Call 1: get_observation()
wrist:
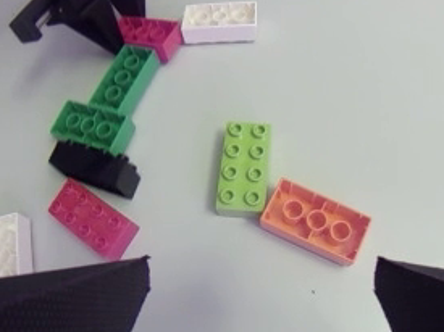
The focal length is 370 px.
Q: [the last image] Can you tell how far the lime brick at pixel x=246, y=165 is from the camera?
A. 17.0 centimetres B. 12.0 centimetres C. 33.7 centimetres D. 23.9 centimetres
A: D.
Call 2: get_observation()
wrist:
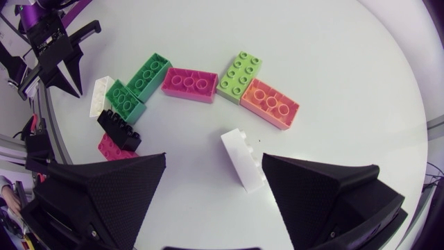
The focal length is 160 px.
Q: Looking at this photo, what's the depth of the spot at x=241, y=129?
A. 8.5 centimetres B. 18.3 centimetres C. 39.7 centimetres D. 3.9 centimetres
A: B.
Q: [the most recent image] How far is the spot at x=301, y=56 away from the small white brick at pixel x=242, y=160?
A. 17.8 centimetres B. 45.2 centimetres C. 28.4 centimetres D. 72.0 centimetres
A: A.
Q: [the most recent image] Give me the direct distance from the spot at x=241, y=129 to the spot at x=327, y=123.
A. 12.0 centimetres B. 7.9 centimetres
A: A.
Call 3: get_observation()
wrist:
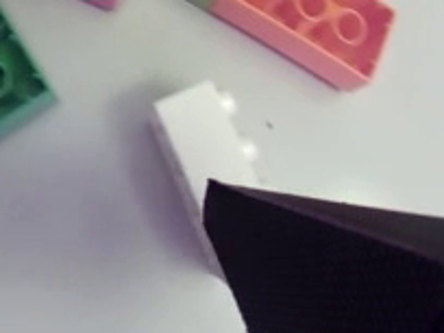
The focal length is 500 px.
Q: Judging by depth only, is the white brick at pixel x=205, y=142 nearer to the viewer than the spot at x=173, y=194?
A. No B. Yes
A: B.
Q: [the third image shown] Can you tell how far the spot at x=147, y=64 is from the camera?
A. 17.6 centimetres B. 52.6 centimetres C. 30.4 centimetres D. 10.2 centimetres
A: A.
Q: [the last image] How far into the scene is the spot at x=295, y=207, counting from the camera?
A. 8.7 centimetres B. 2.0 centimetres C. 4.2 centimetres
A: A.
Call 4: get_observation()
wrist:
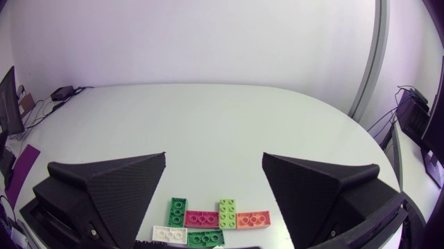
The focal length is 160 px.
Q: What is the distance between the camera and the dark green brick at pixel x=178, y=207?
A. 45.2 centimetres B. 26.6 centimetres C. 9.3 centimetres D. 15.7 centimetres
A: B.
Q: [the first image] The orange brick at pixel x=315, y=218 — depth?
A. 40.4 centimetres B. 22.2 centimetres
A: B.
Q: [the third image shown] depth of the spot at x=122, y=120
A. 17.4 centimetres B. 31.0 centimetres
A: A.
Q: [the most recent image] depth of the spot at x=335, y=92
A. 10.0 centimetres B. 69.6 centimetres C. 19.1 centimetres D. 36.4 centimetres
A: B.
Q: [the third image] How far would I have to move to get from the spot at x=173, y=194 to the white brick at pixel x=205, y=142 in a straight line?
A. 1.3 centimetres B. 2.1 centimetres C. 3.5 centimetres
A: C.
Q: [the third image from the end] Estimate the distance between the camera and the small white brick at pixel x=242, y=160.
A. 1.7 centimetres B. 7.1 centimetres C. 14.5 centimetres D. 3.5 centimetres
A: C.
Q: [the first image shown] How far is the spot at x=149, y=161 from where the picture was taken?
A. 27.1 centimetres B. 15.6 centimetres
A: A.
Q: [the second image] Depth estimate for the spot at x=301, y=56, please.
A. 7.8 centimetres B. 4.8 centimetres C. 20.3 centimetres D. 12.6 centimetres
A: C.
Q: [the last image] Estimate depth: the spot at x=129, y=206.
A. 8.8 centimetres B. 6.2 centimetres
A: B.
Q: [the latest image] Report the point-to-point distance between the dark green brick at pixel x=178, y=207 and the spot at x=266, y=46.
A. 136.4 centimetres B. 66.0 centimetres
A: B.
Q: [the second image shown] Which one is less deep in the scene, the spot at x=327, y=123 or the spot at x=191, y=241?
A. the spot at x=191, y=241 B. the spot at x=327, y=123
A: A.
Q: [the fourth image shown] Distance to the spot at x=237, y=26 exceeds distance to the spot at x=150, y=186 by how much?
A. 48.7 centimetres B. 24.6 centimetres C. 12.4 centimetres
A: A.
